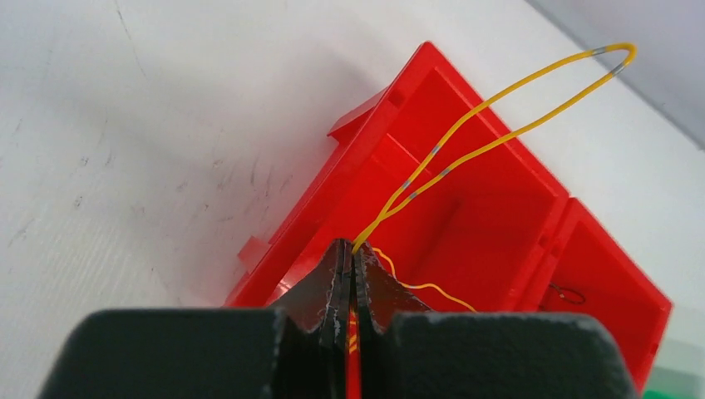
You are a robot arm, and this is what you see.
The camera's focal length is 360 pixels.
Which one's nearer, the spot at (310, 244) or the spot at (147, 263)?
The spot at (147, 263)
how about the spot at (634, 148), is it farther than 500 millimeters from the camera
No
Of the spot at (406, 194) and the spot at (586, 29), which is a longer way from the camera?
The spot at (586, 29)
